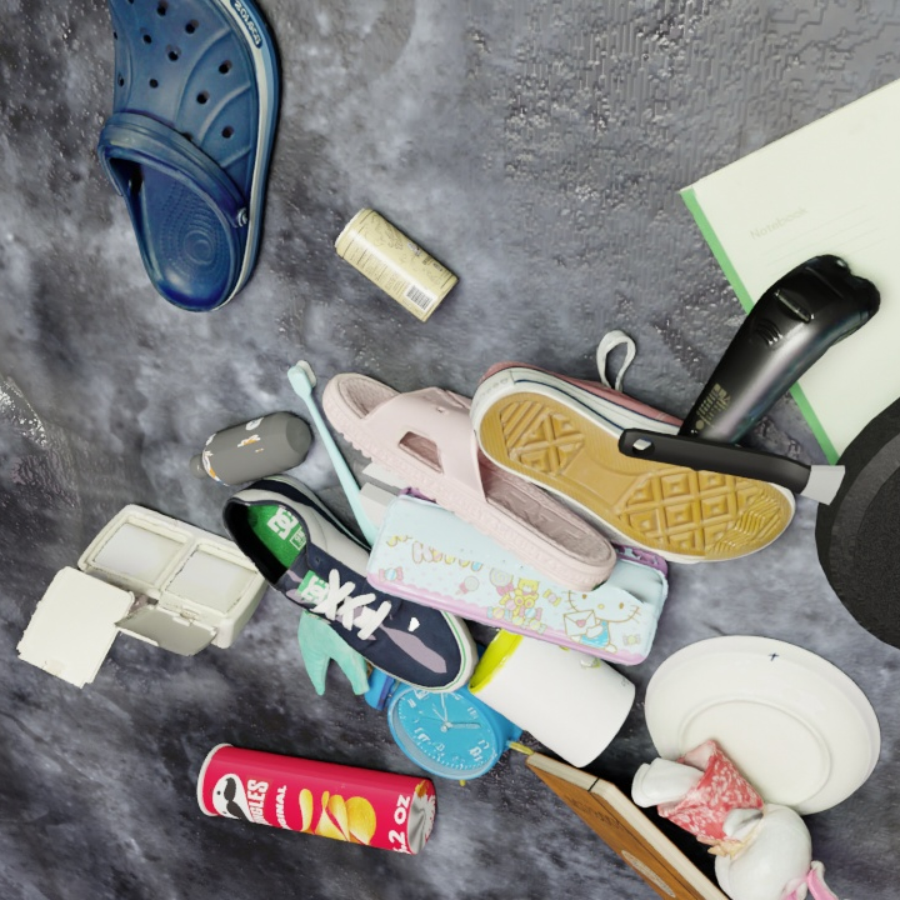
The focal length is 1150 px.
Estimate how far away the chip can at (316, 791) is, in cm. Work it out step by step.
Opposite edges: (198, 778), (434, 818)
Actual size across the view ≈ 22.8 cm
Apparent size = sqrt((434 - 198)^2 + (818 - 778)^2) = 239 px
Depth = focal length * actual size / apparent size = 1150 * 22.8 / 239 = 109.7 cm
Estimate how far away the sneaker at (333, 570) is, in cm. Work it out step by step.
Opposite edges: (237, 492), (464, 686)
Actual size across the view ≈ 23.3 cm
Apparent size = sqrt((464 - 237)^2 + (686 - 492)^2) = 299 px
Depth = focal length * actual size / apparent size = 1150 * 23.3 / 299 = 89.6 cm
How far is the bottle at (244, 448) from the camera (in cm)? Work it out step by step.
Opposite edges: (193, 469), (311, 429)
Actual size across the view ≈ 9.9 cm
Apparent size = sqrt((311 - 193)^2 + (469 - 429)^2) = 125 px
Depth = focal length * actual size / apparent size = 1150 * 9.9 / 125 = 91.1 cm
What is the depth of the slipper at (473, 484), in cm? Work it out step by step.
Opposite edges: (329, 379), (615, 558)
Actual size across the view ≈ 23.5 cm
Apparent size = sqrt((615 - 329)^2 + (558 - 379)^2) = 337 px
Depth = focal length * actual size / apparent size = 1150 * 23.5 / 337 = 80.2 cm
